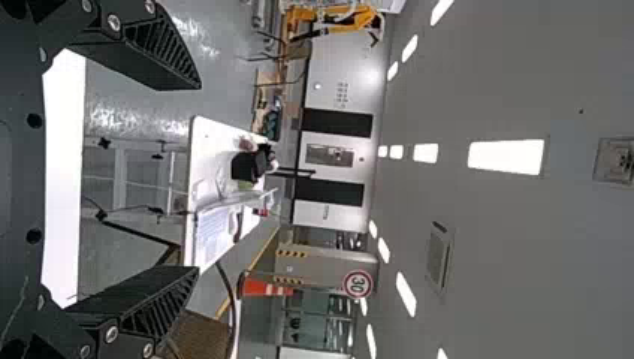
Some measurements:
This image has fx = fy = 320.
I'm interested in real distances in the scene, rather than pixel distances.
straight-line distance the spot at pixel [479, 298] to the spot at pixel [417, 36]:
5.12 metres
3D dist the spot at pixel [444, 109] to the spot at pixel [562, 255]:
2.81 metres
3D dist the spot at pixel [325, 174] to the spot at pixel [405, 180]:
3.26 metres
less depth (the spot at pixel [479, 298] vs the spot at pixel [444, 109]):
the spot at pixel [479, 298]
